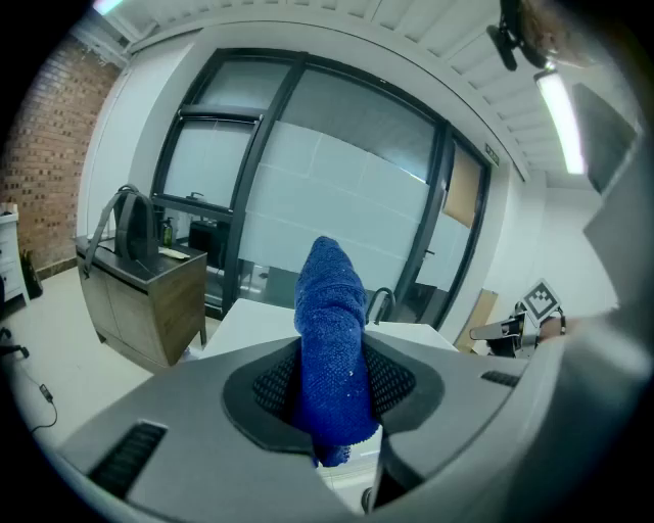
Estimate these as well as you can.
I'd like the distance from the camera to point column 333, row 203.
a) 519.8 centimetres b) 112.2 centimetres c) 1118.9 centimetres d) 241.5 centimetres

b

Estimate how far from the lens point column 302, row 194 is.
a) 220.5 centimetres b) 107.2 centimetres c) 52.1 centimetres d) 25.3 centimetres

b

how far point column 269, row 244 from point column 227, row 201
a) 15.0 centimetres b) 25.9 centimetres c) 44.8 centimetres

c

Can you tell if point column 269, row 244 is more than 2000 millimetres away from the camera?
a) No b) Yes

a

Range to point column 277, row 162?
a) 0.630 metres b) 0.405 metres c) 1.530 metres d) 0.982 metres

d

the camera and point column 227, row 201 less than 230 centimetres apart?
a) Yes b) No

a

